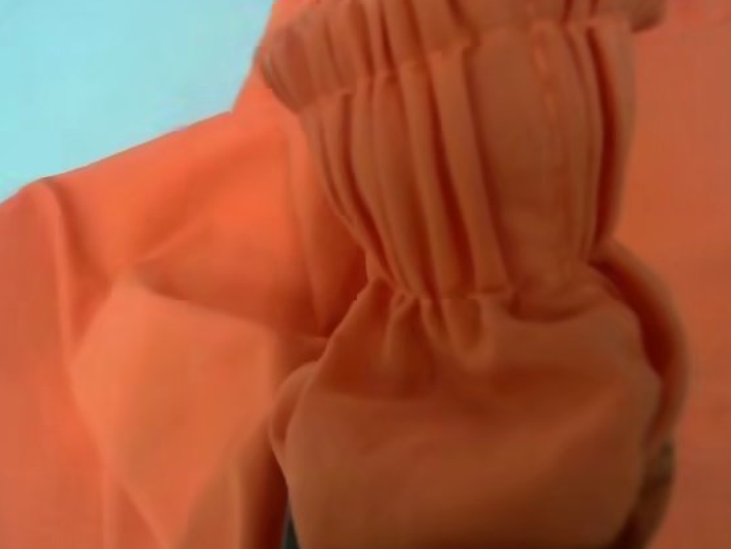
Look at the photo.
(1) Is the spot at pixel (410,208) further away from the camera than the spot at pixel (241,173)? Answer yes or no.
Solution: no
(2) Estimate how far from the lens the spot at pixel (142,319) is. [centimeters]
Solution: about 14.1cm
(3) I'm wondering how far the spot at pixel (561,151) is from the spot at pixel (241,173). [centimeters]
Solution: about 9.2cm
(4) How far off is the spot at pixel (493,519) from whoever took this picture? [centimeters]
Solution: about 8.7cm
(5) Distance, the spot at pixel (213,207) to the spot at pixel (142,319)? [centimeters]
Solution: about 3.9cm
